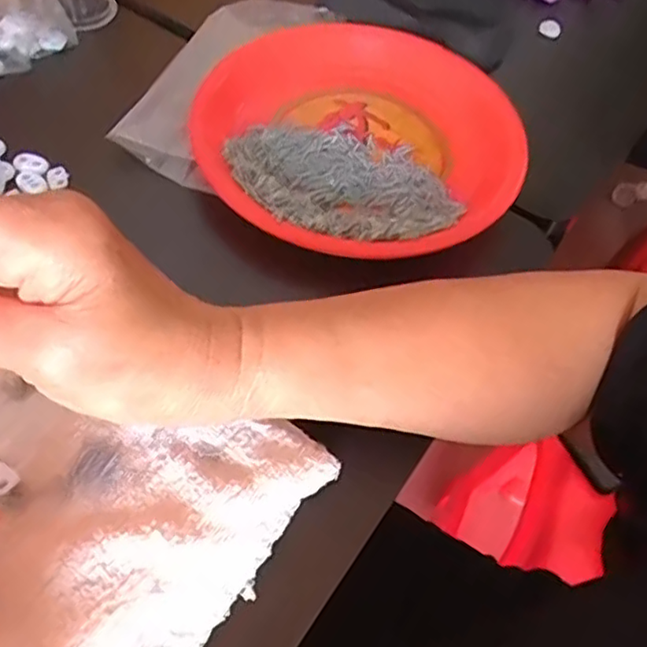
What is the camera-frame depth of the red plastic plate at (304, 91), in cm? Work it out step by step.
Opposite edges: (190, 139), (527, 139)
True span across the view ~ 23.0 cm
Span in the image = 527 - 190 = 337 px
Focal length ~ 630 px
Distance = focal length * true span / span in the image = 630 * 23.0 / 337 = 43.0 cm
